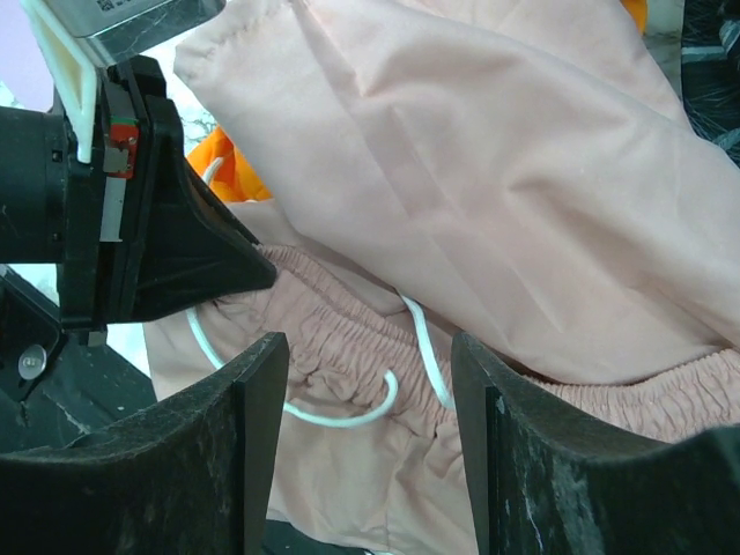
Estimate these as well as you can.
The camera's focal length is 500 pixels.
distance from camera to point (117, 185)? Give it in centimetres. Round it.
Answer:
17 cm or so.
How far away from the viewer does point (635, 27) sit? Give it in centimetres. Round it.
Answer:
26 cm.
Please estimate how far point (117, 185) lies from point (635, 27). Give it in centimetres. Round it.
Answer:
Somewhere around 26 cm.
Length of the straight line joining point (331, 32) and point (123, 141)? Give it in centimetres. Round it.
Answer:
Close to 14 cm.
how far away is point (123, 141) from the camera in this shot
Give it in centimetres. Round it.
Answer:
Approximately 16 cm.
